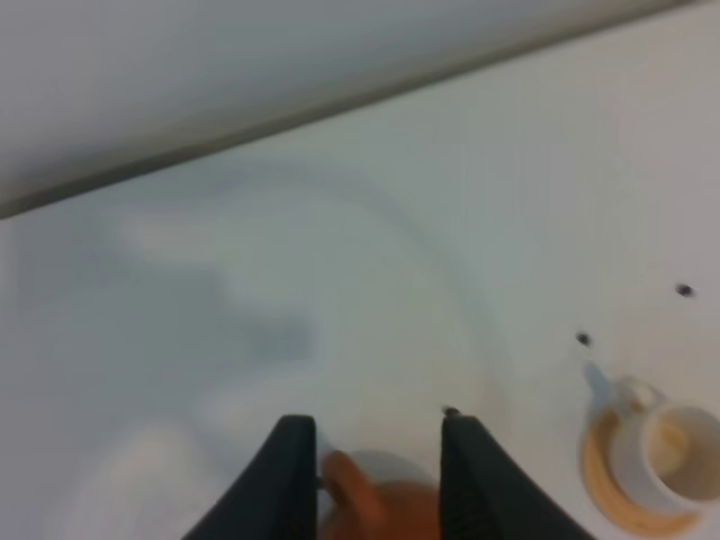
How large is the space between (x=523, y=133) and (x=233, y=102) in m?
0.187

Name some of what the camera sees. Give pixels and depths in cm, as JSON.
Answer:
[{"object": "brown teapot", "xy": [377, 510], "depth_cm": 28.4}]

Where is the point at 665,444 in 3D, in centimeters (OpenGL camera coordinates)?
(16.0, -9.3, -36.1)

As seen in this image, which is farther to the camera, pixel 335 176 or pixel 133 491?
pixel 335 176

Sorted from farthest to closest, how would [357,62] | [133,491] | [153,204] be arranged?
[357,62], [153,204], [133,491]

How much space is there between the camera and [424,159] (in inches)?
16.70

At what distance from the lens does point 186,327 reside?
1.196 ft

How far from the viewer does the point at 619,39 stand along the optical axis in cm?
48.6

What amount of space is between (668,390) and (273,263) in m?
0.233

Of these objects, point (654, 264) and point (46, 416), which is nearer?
point (46, 416)

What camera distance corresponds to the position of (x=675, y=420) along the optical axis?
355 mm

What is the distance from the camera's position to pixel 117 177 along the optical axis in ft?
1.428

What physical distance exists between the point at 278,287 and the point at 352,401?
2.95 inches

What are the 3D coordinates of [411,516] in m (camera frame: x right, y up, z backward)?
(0.021, -0.103, -0.286)

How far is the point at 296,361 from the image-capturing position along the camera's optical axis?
36.5 centimetres

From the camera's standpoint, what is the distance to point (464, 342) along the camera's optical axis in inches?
15.07

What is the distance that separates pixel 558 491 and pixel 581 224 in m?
0.160

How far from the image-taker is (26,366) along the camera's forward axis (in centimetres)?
34.8
